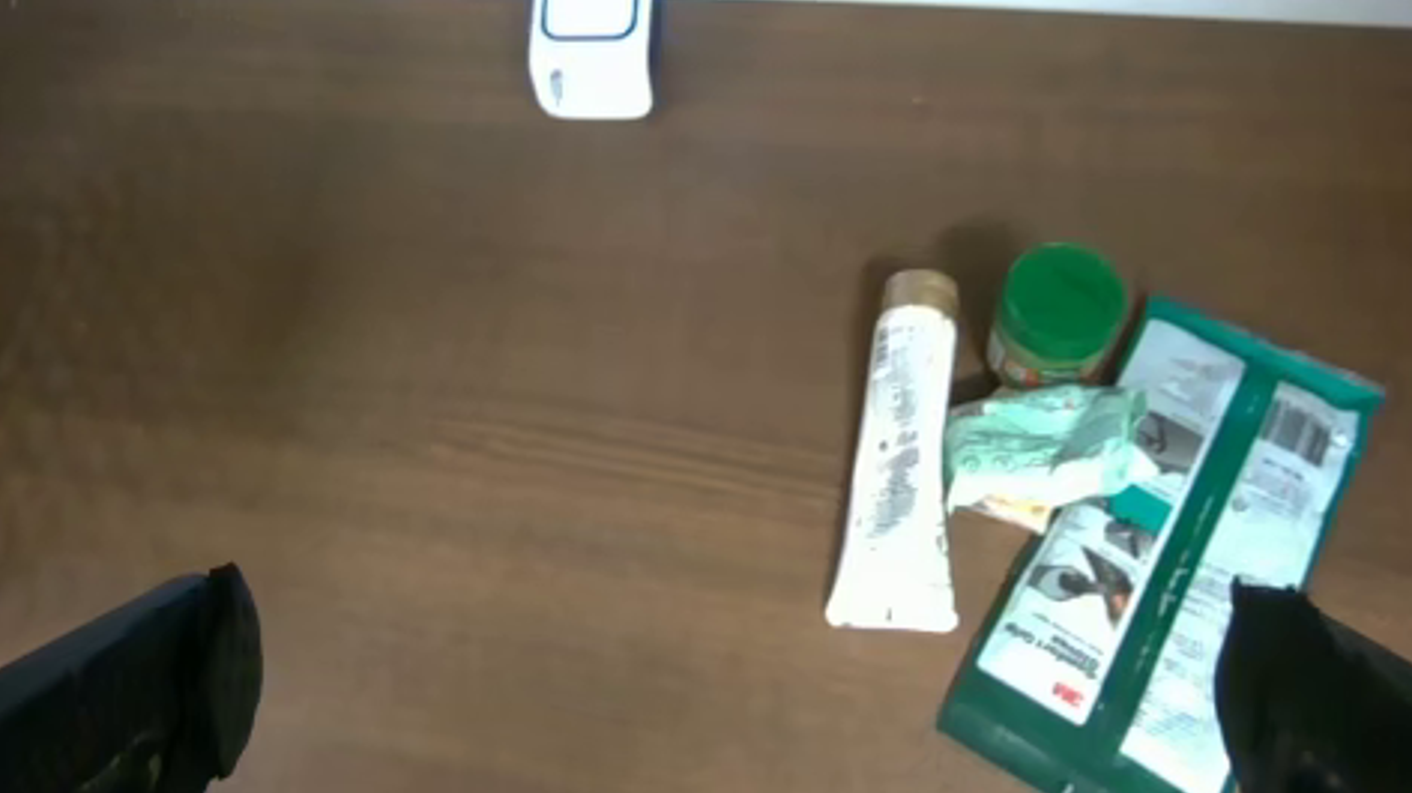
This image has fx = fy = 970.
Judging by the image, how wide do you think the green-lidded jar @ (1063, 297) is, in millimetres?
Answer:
approximately 64 mm
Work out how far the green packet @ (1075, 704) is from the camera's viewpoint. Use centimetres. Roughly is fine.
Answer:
approximately 51 cm
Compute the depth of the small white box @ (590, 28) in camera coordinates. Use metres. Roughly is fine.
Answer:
approximately 0.72 m
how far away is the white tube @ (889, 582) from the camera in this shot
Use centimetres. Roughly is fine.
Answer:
approximately 52 cm
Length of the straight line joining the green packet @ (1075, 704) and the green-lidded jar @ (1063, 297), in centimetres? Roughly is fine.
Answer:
approximately 22 cm
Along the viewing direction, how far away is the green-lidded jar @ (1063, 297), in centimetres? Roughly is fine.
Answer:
approximately 55 cm
